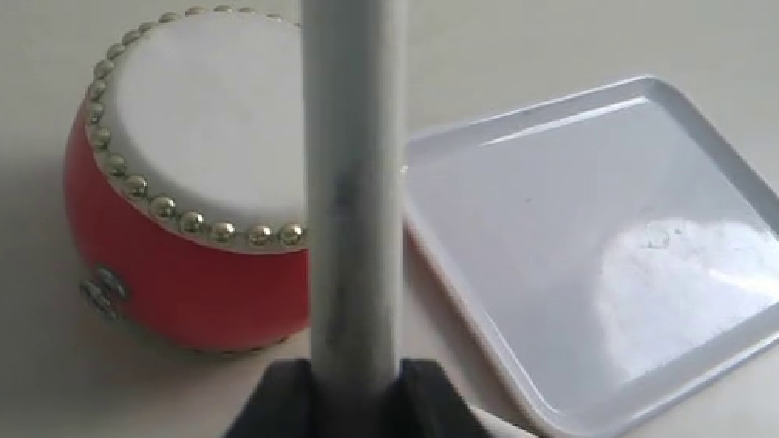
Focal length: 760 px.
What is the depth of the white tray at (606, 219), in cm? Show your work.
Actual span ≈ 19.3 cm
Endpoints: (538, 106), (706, 383)
Span in pixels = √((706 - 538)² + (383 - 106)²) = 324 px
Distance from the camera = focal length × actual span / span in pixels = 760 × 19.3 / 324 = 45.3 cm
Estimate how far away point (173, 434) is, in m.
0.321
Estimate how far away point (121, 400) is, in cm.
32.4
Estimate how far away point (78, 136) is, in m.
0.293
